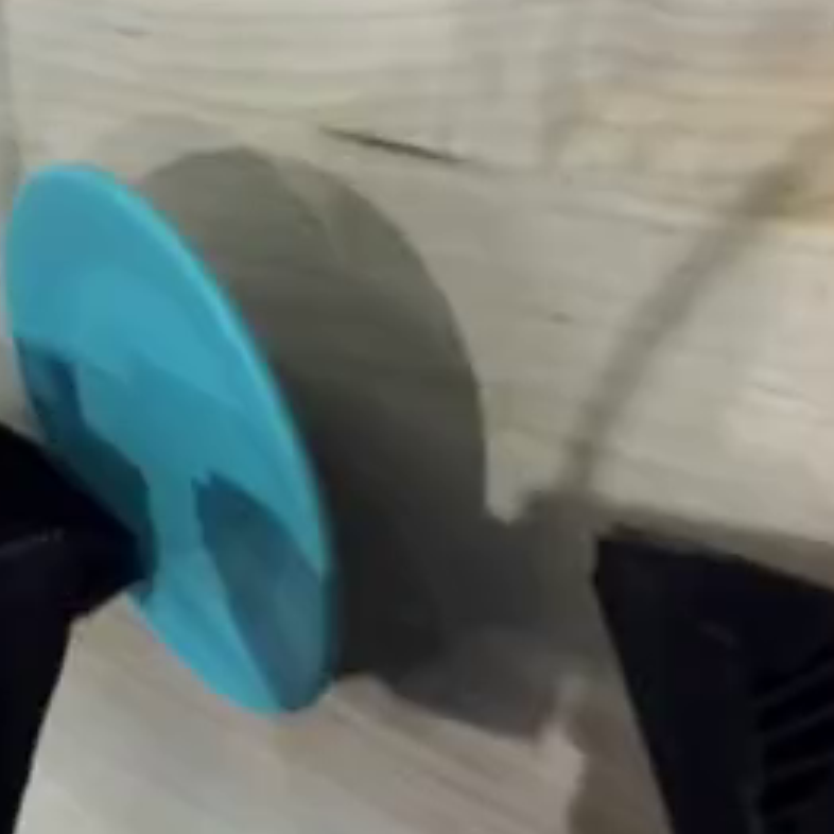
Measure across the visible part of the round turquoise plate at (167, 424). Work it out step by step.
Real size ≈ 11.3 cm
Opposite edges: (28, 179), (321, 690)
Size in the image = √((321 - 28)² + (690 - 179)²) = 589 px
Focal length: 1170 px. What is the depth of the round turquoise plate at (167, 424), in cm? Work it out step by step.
Depth = focal length × real size / size in the image = 1170 × 11.3 / 589 = 22.4 cm
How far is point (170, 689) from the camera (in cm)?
28.2
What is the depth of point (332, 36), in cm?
21.7
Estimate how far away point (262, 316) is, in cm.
24.1
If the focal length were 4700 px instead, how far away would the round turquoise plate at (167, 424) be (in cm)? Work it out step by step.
Depth = focal length × real size / size in the image = 4700 × 11.3 / 589 = 90.2 cm
